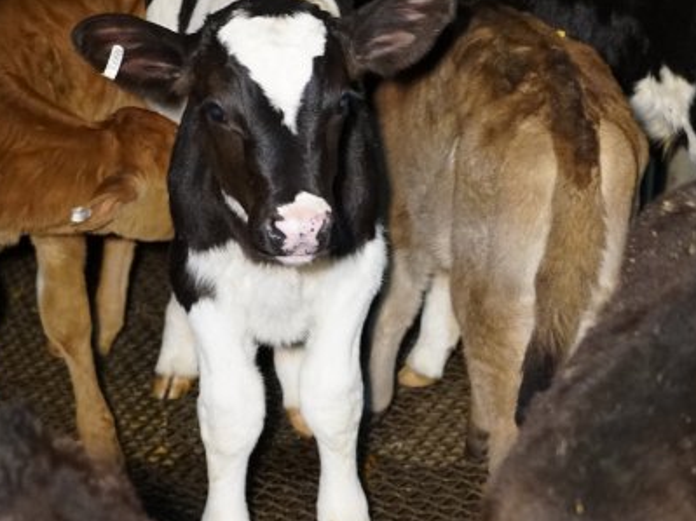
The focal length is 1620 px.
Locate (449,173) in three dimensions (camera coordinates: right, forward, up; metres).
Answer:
(0.33, 5.22, 0.28)

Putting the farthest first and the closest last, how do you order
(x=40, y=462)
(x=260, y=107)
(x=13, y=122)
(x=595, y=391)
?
(x=13, y=122) → (x=260, y=107) → (x=595, y=391) → (x=40, y=462)

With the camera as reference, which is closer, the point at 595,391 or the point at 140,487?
the point at 595,391

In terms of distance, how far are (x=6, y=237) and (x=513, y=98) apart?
1.80 metres

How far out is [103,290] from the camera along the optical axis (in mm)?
6395

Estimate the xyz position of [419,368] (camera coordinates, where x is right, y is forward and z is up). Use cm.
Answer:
(28, 627, -42)

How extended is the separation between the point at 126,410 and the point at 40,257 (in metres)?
0.80

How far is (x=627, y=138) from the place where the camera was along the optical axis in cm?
491

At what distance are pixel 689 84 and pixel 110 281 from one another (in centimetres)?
235

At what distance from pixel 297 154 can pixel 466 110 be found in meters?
0.91

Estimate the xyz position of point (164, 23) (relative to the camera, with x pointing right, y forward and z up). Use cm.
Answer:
(-67, 593, 87)

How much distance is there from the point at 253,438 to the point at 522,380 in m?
0.82

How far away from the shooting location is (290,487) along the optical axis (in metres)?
5.58

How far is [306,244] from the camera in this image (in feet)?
14.0

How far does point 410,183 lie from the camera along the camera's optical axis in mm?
5462

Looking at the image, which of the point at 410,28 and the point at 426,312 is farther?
the point at 426,312

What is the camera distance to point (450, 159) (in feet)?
17.0

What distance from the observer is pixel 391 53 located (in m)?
4.82

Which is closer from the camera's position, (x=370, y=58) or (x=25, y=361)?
(x=370, y=58)

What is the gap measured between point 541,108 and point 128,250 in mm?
2111

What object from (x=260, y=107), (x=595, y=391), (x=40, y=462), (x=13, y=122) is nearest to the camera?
(x=40, y=462)

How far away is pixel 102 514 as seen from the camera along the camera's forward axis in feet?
8.17

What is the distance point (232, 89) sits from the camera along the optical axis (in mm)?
4519
